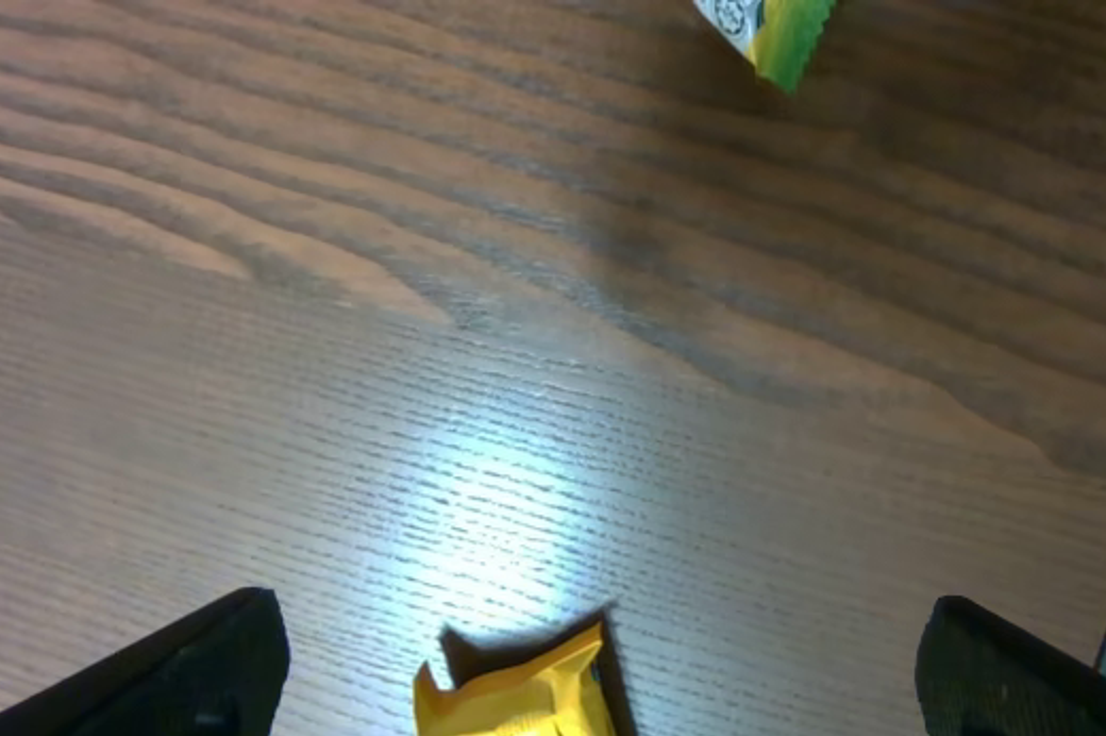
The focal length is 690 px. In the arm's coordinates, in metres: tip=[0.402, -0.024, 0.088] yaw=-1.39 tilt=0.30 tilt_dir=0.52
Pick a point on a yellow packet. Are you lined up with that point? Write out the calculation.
Yellow packet: pixel (522, 715)
Going straight down, the gripper lands at: (629, 442)
Gap right in the image: about -0.026 m
Gap up in the image: about -0.070 m
Image right, in the arm's axes = (cos(yaw), sin(yaw)) = (cos(-1.39), sin(-1.39)) = (0.180, -0.984)
Image up, in the arm's axes = (-sin(yaw), cos(yaw)) = (0.984, 0.180)
Move = gap right * image right + gap up * image up = -0.026 * (0.180, -0.984) + (-0.070) * (0.984, 0.180) = (-0.074, 0.013) m
Target = tip + move = (0.402, -0.024) + (-0.074, 0.013) = (0.328, -0.011) m
Length of the move = sqrt((-0.074)^2 + 0.013^2) = 0.075 m
Lined up (within 0.02 m)? 0.075 >= 0.02, so no
